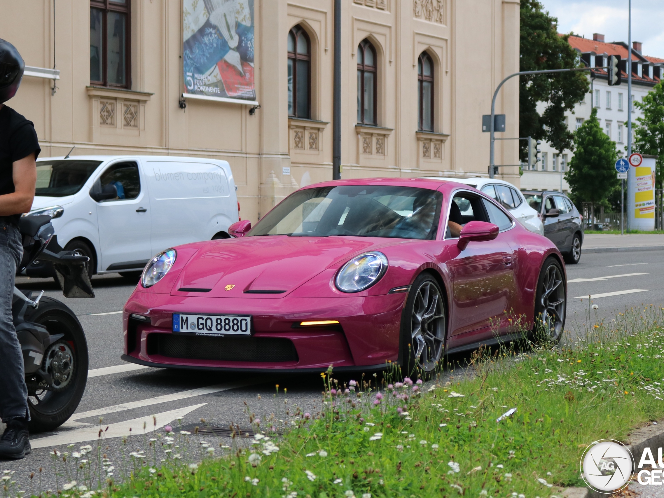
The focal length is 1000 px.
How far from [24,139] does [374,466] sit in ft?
6.76

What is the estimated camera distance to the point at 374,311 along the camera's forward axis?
19.6 feet

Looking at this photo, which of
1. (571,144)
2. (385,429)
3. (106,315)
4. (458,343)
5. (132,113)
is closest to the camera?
(385,429)

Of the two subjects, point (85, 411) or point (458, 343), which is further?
point (458, 343)

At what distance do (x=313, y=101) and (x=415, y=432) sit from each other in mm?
26449

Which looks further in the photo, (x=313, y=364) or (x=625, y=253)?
(x=625, y=253)

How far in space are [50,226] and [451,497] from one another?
8.23 ft

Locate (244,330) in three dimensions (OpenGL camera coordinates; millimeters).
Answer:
(-509, -474, -5865)

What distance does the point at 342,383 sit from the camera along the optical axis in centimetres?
625

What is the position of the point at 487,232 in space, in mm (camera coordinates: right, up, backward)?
(1078, 117, -6930)

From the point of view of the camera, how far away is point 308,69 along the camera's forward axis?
30.3 meters

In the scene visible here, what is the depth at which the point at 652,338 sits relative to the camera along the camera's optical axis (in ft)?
23.2

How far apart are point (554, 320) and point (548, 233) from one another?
44.3 ft

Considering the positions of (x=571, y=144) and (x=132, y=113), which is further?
(x=571, y=144)

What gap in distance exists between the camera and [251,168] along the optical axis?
27.2 meters

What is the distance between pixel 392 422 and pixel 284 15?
25.1m

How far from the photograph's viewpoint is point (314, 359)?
589 centimetres

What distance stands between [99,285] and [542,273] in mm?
8129

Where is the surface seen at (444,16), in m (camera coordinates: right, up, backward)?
(3.97, 8.23, -35.46)

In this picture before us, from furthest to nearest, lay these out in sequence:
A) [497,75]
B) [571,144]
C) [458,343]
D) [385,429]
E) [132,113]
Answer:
[571,144]
[497,75]
[132,113]
[458,343]
[385,429]

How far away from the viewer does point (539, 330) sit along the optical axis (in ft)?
25.0

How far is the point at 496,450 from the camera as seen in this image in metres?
4.01

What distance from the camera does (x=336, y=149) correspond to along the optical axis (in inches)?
862
